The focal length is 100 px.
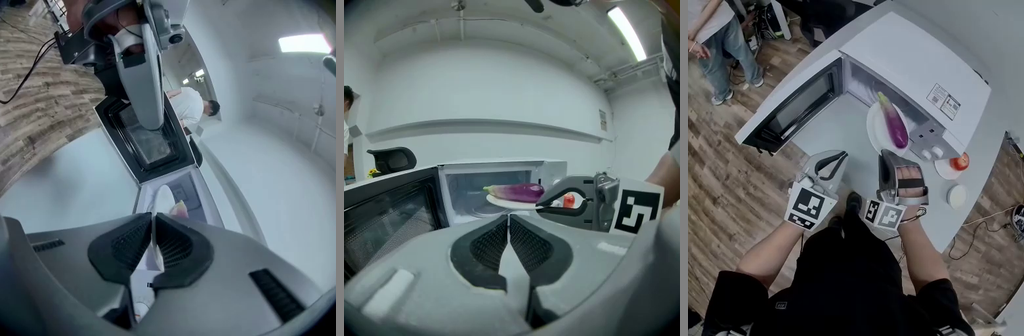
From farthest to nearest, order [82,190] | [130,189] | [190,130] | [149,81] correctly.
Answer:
[190,130] > [130,189] > [82,190] > [149,81]

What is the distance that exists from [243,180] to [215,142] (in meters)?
1.125

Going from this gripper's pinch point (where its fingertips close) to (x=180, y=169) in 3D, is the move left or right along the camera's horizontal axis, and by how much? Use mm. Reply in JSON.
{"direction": "right", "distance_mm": 65}

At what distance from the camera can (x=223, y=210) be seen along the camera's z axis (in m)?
1.170

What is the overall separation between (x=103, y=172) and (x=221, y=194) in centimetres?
149.2

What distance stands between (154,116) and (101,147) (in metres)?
0.272

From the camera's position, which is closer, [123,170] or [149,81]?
[149,81]

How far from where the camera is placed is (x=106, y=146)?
0.302m

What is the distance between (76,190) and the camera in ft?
0.531

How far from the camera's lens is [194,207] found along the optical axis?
0.507m

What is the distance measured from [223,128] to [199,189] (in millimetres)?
2677

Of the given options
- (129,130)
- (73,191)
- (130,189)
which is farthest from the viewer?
(130,189)

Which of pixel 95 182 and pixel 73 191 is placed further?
pixel 95 182

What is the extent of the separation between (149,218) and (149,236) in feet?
0.068

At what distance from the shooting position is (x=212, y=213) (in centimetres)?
20.8

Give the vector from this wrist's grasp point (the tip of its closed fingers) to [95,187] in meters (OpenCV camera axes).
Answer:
(-0.165, 0.002, 0.109)

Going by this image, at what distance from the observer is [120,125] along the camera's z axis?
1.014 ft

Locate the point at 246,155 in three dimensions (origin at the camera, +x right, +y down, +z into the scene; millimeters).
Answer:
(1327, -192, 1462)

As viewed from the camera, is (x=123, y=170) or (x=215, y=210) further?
(x=123, y=170)

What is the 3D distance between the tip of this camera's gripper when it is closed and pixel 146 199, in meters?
0.259

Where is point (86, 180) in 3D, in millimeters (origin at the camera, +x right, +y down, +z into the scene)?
(-198, 31, 195)

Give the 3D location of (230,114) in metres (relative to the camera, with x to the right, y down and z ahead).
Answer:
(1.592, -1.306, 2.131)

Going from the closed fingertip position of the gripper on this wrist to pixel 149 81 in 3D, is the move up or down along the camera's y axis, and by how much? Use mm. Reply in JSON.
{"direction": "up", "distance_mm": 123}

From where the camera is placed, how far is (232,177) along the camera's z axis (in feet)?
4.388

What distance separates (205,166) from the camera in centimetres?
187.1

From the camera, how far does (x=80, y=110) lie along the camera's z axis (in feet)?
3.073
